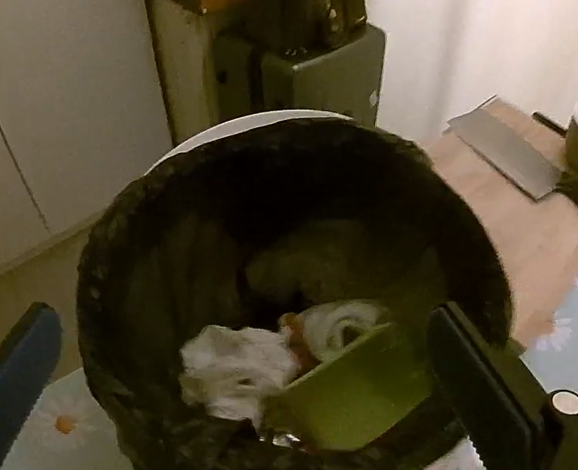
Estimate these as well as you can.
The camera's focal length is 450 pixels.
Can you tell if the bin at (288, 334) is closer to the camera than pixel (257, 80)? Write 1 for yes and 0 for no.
1
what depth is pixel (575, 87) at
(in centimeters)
That's 78.9 cm.
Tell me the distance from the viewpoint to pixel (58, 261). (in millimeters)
I'd estimate 1353 mm.
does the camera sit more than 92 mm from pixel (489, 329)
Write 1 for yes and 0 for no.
1
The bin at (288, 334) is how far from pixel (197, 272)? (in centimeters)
Best guess: 9.1 cm.
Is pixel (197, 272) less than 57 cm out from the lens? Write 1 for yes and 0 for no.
1
